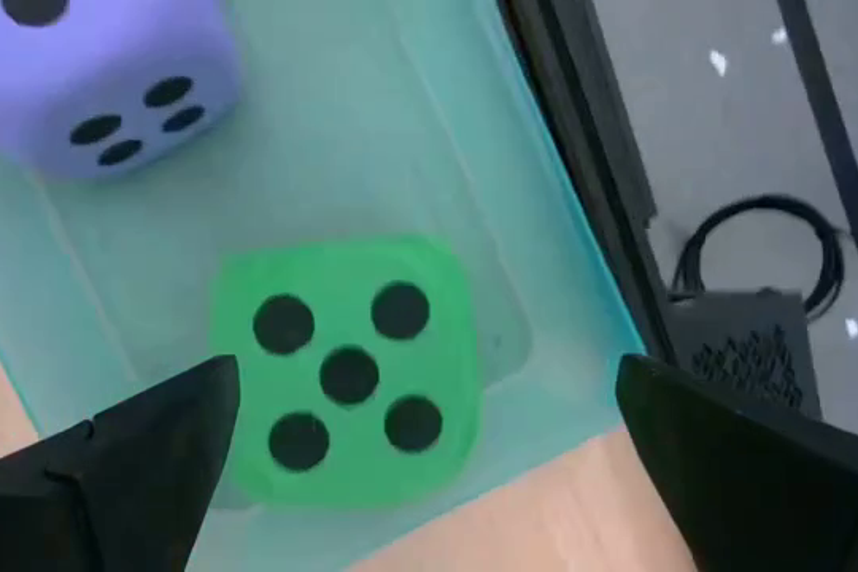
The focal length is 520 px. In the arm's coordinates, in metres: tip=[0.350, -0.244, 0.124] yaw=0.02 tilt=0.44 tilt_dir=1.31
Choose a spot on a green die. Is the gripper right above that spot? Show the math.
Green die: at (345, 316)
Going straight down, the gripper lands at: (401, 365)
Offset right in the image: about -0.016 m
Offset up in the image: about 0.013 m
Image right, in the arm's axes = (cos(yaw), sin(yaw)) = (cos(0.02), sin(0.02)) = (1.000, 0.020)
Image up, in the arm's axes = (-sin(yaw), cos(yaw)) = (-0.020, 1.000)
Move = offset right * image right + offset up * image up = -0.016 * (1.000, 0.020) + 0.013 * (-0.020, 1.000) = (-0.016, 0.013) m
Goal = tip + move = (0.350, -0.244) + (-0.016, 0.013) = (0.334, -0.231) m
Distance to move = sqrt((-0.016)^2 + 0.013^2) = 0.021 m
Lined up (within 0.02 m)? 0.021 >= 0.02, so no
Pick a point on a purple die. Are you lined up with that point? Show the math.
Purple die: at (86, 81)
Going straight down, the gripper lands at: (401, 365)
Offset right in the image: about -0.085 m
Offset up in the image: about 0.075 m
Image right, in the arm's axes = (cos(yaw), sin(yaw)) = (cos(0.02), sin(0.02)) = (1.000, 0.020)
Image up, in the arm's axes = (-sin(yaw), cos(yaw)) = (-0.020, 1.000)
Move = offset right * image right + offset up * image up = -0.085 * (1.000, 0.020) + 0.075 * (-0.020, 1.000) = (-0.087, 0.073) m
Goal = tip + move = (0.350, -0.244) + (-0.087, 0.073) = (0.263, -0.171) m
Distance to move = sqrt((-0.087)^2 + 0.073^2) = 0.114 m
Lined up (within 0.02 m)? 0.114 >= 0.02, so no
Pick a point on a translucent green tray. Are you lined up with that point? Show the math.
Translucent green tray: at (383, 140)
Going straight down, the gripper lands at: (401, 365)
Offset right in the image: about 0.005 m (measured parallel to the ground, though from here the point appears left of the landing spot)
Offset up in the image: about 0.091 m
Image right, in the arm's axes = (cos(yaw), sin(yaw)) = (cos(0.02), sin(0.02)) = (1.000, 0.020)
Image up, in the arm's axes = (-sin(yaw), cos(yaw)) = (-0.020, 1.000)
Move = offset right * image right + offset up * image up = 0.005 * (1.000, 0.020) + 0.091 * (-0.020, 1.000) = (0.003, 0.091) m
Goal = tip + move = (0.350, -0.244) + (0.003, 0.091) = (0.353, -0.153) m
Distance to move = sqrt(0.003^2 + 0.091^2) = 0.091 m
Lined up (within 0.02 m)? 0.091 >= 0.02, so no
